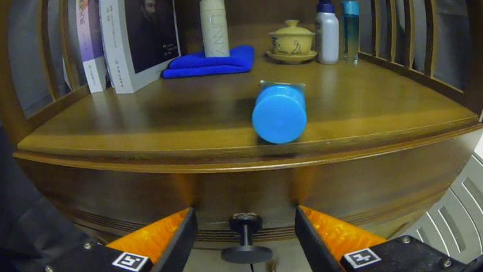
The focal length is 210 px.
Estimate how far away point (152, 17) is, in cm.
26.9
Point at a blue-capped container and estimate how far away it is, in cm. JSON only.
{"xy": [280, 112], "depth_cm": 11.0}
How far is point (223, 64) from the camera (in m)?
0.286
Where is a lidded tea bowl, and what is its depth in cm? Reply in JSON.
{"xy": [292, 41], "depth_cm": 29.9}
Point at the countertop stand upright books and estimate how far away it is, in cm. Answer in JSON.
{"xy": [134, 28], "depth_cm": 23.4}
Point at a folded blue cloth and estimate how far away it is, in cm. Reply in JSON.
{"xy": [211, 63], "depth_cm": 28.9}
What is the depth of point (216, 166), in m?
0.120
